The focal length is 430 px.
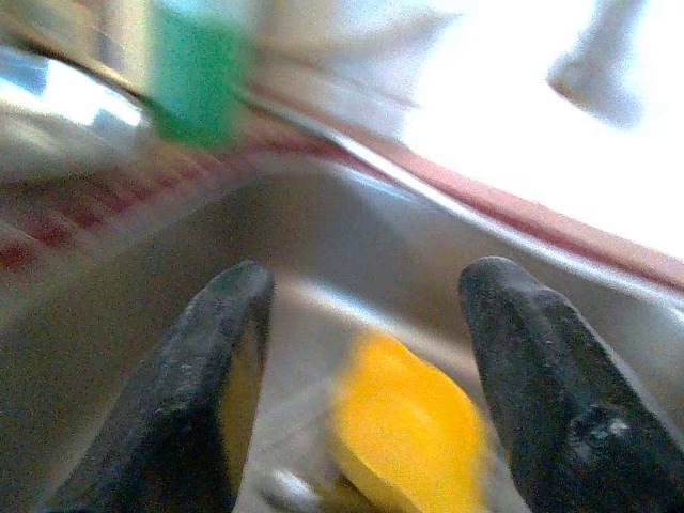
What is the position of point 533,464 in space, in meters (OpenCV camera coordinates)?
(0.029, 0.033, 0.066)

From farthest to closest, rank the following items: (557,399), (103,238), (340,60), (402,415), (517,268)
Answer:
1. (340,60)
2. (402,415)
3. (103,238)
4. (517,268)
5. (557,399)

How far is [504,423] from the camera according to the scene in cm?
7.6

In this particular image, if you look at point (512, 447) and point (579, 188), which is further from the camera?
point (579, 188)

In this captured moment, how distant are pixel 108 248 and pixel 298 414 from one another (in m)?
0.18

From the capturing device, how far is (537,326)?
0.07 meters

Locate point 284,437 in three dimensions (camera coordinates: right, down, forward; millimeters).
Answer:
(-41, 131, 302)

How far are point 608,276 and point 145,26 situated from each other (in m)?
0.37

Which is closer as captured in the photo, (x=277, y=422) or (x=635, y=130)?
(x=277, y=422)

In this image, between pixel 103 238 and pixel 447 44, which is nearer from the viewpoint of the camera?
pixel 103 238

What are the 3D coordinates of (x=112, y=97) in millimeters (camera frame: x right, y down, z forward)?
(-139, -92, 257)

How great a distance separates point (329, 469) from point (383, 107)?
322 millimetres

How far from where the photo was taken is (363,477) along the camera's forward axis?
0.27m

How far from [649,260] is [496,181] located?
0.469 ft

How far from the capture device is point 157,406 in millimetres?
56

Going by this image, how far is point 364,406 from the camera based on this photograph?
0.30 meters

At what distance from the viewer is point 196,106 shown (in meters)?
0.28

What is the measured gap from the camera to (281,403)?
32.3cm

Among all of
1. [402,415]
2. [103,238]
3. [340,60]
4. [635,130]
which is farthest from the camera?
[340,60]

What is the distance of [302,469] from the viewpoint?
11.35 inches

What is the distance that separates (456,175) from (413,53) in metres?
0.12

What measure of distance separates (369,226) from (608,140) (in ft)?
0.71

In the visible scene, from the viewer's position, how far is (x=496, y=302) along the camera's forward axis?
81 mm
